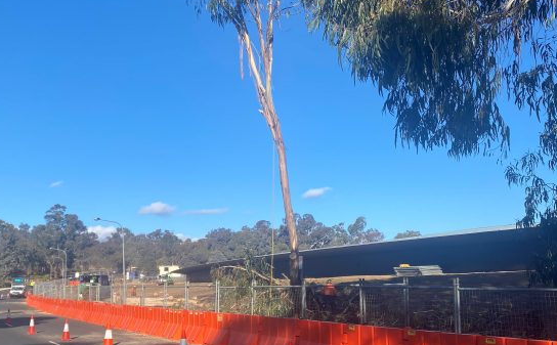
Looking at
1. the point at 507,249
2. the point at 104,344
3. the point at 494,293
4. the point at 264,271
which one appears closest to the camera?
the point at 104,344

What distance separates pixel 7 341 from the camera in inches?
908

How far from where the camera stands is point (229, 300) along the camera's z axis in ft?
85.5

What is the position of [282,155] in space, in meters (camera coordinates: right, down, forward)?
(0.13, -0.71, 27.41)

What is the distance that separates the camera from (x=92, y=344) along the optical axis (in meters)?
21.5

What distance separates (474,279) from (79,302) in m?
23.0

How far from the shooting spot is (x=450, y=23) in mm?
14089

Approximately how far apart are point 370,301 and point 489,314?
198 inches

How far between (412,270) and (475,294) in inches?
974

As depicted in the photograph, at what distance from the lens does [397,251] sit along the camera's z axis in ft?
170

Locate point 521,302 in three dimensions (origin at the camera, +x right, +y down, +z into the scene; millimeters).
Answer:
(7387, 3966, 20769)

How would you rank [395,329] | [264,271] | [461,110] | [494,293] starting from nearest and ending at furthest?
[395,329] < [461,110] < [494,293] < [264,271]

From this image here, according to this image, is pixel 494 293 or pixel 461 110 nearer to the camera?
pixel 461 110

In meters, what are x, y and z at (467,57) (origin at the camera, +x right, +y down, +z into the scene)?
(4.03, -2.45, 14.61)

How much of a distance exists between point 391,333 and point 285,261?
50235 mm

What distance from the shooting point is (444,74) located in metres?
15.1

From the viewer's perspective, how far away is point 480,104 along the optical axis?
15.6 meters

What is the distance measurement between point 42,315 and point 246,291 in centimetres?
1979

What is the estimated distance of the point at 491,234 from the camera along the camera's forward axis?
4133 cm

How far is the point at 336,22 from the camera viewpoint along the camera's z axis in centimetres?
1546

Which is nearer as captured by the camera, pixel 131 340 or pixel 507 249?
pixel 131 340

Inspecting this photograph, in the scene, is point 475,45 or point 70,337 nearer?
point 475,45

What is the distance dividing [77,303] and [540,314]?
2584 centimetres
